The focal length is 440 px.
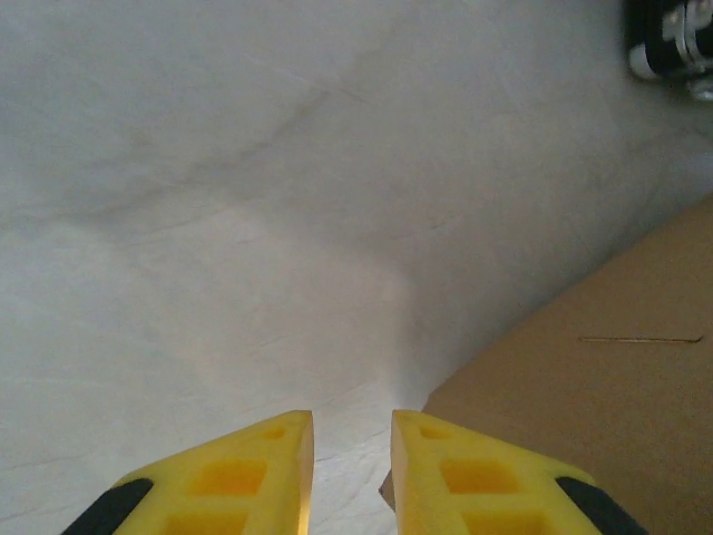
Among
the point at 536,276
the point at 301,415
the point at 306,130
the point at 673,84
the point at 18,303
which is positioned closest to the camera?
the point at 301,415

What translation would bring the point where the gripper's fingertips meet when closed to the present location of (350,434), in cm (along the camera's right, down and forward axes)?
(-0.1, 3.8, 10.0)

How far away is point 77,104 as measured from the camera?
14.7 cm

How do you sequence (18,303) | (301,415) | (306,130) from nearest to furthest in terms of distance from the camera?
(301,415) < (18,303) < (306,130)

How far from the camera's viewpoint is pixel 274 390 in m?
0.179

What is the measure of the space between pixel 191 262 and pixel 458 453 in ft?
0.412

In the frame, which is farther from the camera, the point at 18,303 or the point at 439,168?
the point at 439,168

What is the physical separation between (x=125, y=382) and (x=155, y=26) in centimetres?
12.9

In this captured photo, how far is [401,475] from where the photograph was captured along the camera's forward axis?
7.8cm

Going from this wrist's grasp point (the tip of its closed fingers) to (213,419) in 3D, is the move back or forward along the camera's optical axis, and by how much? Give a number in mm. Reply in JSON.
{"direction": "forward", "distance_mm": 78}

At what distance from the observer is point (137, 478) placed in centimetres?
6.4

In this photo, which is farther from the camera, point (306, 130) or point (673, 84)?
point (673, 84)

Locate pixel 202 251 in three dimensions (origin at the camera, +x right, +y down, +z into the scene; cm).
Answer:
(-5.6, -0.7, 16.5)

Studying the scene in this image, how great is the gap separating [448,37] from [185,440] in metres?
0.206

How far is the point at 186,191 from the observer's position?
0.532 ft

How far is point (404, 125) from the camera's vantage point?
19.4 centimetres

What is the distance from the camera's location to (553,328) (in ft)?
0.593

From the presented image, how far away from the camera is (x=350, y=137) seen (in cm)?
18.5

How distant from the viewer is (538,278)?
0.228 meters

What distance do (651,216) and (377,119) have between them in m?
0.185

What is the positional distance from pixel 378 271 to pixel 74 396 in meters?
0.125

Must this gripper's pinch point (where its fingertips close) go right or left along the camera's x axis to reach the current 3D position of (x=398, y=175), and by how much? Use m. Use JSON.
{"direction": "right", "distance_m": 0.021}

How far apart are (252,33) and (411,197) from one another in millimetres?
93

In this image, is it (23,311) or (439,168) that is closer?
(23,311)

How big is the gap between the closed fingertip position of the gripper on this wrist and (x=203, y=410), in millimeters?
98

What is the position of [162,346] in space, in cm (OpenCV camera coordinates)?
(-7.0, 2.9, 16.2)

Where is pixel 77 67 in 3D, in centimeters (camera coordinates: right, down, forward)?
(-9.3, -6.8, 14.7)
